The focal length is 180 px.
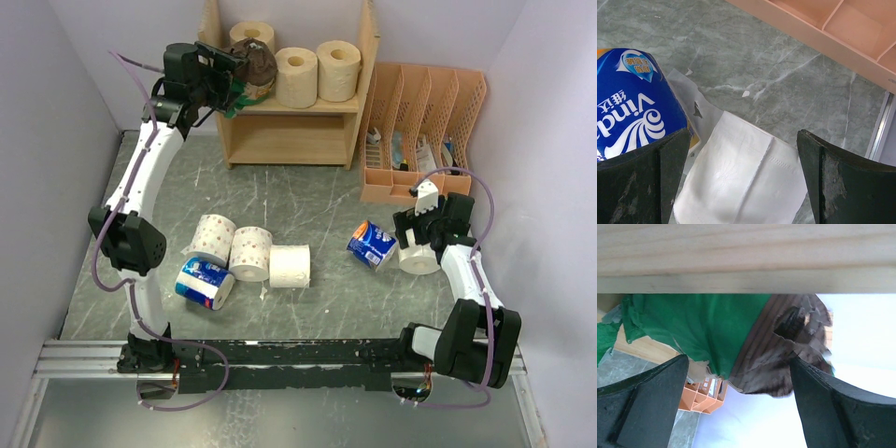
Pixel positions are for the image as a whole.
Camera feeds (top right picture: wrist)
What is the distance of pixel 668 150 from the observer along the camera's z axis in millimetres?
108

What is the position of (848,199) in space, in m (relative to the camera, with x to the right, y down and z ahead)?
(0.041, 0.038, 0.076)

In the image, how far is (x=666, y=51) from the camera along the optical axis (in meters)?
0.230

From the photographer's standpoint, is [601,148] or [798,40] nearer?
[601,148]

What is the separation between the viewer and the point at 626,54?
0.148 meters

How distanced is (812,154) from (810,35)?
0.172m

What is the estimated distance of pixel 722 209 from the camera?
15.2 cm

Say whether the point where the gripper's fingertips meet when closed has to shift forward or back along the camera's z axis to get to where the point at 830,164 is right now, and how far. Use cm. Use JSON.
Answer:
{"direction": "back", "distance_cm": 5.7}

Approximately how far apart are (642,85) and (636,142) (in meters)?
0.046

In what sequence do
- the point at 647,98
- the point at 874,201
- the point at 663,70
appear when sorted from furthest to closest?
the point at 663,70 > the point at 647,98 > the point at 874,201

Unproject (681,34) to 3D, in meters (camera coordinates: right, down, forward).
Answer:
(-0.087, -0.097, 0.232)

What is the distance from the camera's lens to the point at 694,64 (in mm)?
234

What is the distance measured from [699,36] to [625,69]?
0.117 m

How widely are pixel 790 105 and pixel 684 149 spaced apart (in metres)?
0.159

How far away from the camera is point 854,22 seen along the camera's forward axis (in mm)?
237

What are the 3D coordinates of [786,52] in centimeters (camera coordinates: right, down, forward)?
(5.0, -8.0, 25.0)

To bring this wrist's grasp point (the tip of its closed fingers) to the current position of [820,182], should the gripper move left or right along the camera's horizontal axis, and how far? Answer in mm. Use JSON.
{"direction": "right", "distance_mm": 43}

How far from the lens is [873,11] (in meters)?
0.224

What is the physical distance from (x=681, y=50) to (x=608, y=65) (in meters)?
0.105

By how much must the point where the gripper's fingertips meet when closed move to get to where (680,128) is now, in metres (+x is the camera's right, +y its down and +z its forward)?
(-0.060, -0.001, 0.015)

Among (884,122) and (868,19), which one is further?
(884,122)

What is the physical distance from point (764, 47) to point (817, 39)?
67 mm

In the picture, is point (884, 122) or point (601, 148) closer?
point (601, 148)

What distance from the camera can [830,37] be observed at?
8.46 inches

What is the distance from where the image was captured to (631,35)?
224 mm

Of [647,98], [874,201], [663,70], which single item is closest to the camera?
[874,201]

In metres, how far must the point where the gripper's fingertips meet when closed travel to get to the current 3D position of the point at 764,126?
0.099
